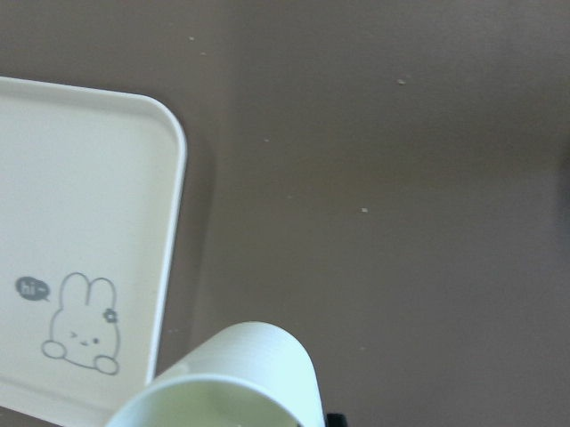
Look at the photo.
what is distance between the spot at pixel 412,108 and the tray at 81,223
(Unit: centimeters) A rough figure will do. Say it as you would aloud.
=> Twenty-three centimetres.
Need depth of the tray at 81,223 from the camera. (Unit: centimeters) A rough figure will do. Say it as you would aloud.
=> Twenty-eight centimetres.
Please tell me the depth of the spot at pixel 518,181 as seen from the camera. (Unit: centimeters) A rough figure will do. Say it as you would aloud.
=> Twenty-three centimetres.
